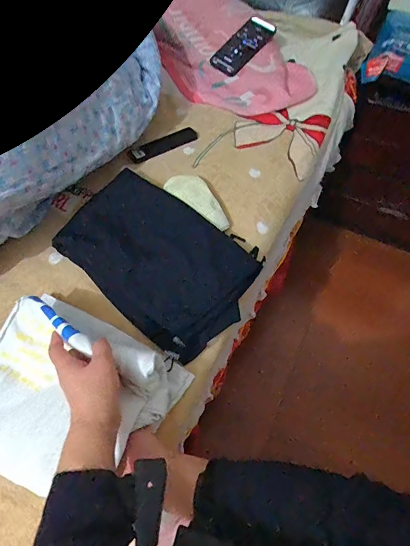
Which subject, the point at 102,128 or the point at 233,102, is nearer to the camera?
the point at 102,128

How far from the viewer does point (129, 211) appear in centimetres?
59.8

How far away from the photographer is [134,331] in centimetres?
53.7

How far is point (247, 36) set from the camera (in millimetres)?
814

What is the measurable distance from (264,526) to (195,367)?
0.222m

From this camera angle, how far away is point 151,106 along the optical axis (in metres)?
0.703

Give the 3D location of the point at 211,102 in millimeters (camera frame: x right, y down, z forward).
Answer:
(14, -405, 841)

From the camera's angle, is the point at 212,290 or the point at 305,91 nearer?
the point at 212,290

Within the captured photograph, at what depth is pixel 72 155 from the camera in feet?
1.874

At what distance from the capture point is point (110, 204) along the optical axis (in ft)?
1.990

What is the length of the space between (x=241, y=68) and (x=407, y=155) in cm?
50.3

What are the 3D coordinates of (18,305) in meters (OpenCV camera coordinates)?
(-0.256, 0.045, 0.487)

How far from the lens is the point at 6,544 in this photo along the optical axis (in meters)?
0.411

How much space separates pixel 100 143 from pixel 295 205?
0.406m

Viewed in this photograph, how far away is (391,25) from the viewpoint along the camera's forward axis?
0.847 metres

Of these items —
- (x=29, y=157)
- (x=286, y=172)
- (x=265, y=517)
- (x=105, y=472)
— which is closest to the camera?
(x=105, y=472)

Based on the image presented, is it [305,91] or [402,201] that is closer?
[305,91]

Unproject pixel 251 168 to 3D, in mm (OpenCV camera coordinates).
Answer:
(91, -204, 696)

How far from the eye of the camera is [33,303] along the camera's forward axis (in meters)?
0.487

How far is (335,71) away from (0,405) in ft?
2.987

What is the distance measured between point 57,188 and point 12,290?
0.597 feet

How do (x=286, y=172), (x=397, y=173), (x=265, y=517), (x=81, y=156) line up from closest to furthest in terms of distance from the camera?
1. (x=265, y=517)
2. (x=81, y=156)
3. (x=286, y=172)
4. (x=397, y=173)

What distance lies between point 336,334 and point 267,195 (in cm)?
54.8
